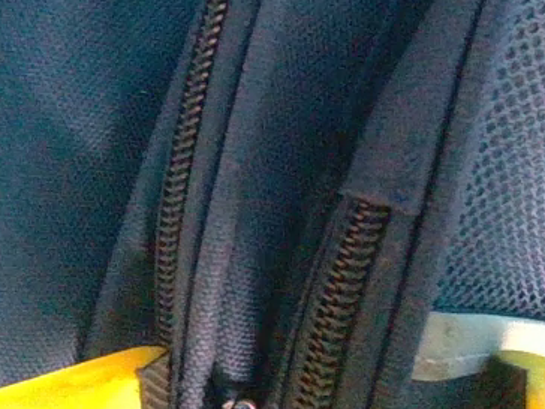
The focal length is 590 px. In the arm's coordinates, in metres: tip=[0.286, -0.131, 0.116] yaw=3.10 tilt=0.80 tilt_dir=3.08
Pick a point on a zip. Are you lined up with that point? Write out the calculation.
Zip: pixel (196, 107)
Where the gripper would land if it went straight down: (329, 378)
Offset right in the image ≈ -0.003 m
Offset up in the image ≈ 0.040 m
Image right, in the arm's axes = (cos(yaw), sin(yaw)) = (cos(3.10), sin(3.10)) = (-0.999, 0.042)
Image up, in the arm's axes = (-sin(yaw), cos(yaw)) = (-0.042, -0.999)
Move = offset right × image right + offset up × image up = -0.003 × (-0.999, 0.042) + 0.040 × (-0.042, -0.999) = (0.001, -0.040) m
Goal = tip + move = (0.286, -0.131) + (0.001, -0.040) = (0.287, -0.171) m
Distance to move = √(0.001² + (-0.040)²) = 0.040 m
Lined up (within 0.02 m)? 0.040 ≥ 0.02, so no
